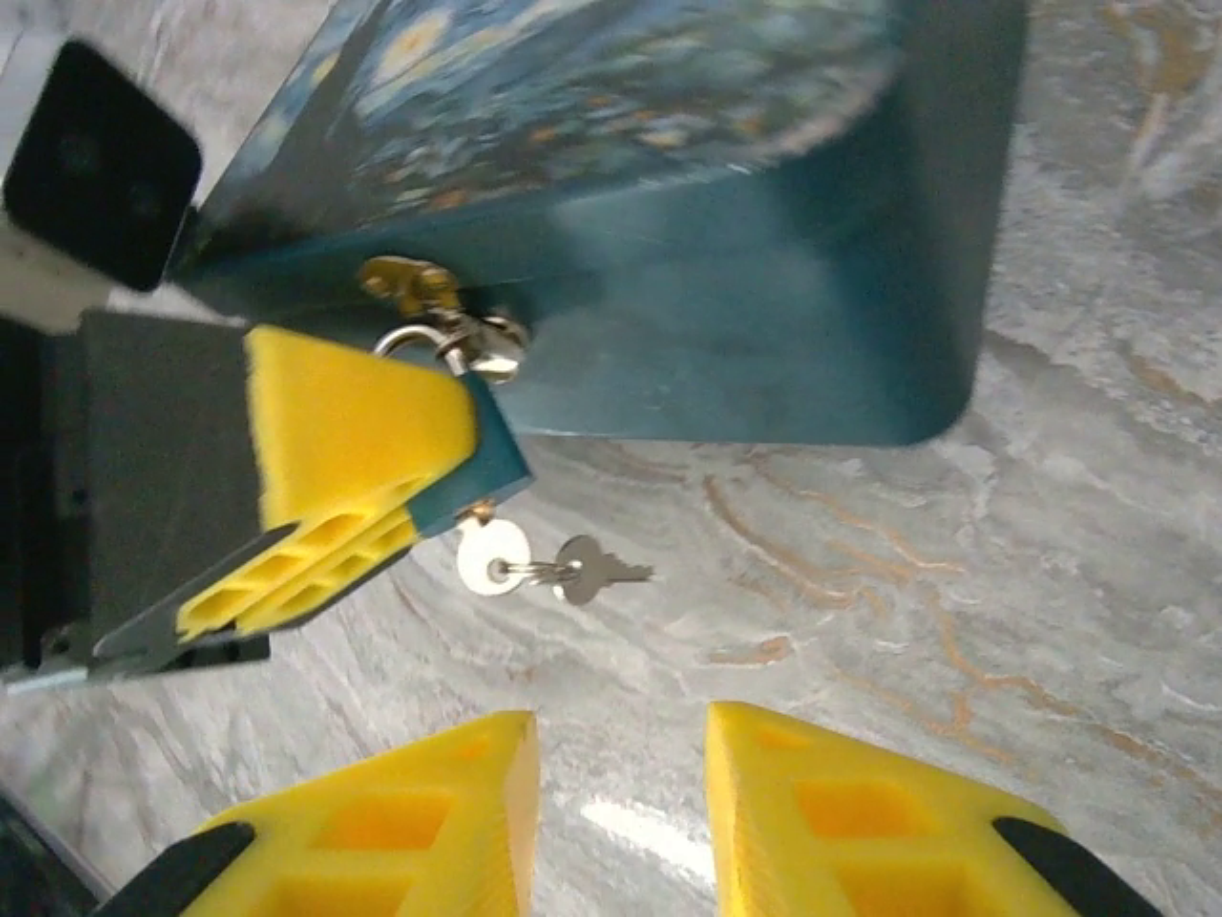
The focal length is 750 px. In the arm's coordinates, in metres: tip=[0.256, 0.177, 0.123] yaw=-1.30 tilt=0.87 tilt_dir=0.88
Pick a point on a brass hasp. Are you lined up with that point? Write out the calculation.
Brass hasp: pixel (398, 283)
Where the gripper would land, going straight down: (873, 685)
Gap right in the image ≈ -0.047 m
Gap up in the image ≈ 0.077 m
Image right, in the arm's axes = (cos(yaw), sin(yaw)) = (cos(-1.30), sin(-1.30)) = (0.267, -0.964)
Image up, in the arm's axes = (-sin(yaw), cos(yaw)) = (0.964, 0.267)
Move = gap right × image right + gap up × image up = -0.047 × (0.267, -0.964) + 0.077 × (0.964, 0.267) = (0.062, 0.066) m
New position = tip + move = (0.256, 0.177) + (0.062, 0.066) = (0.318, 0.243) m
Length of the move = √(0.062² + 0.066²) = 0.091 m
Lined up (within 0.02 m)? 0.091 ≥ 0.02, so no
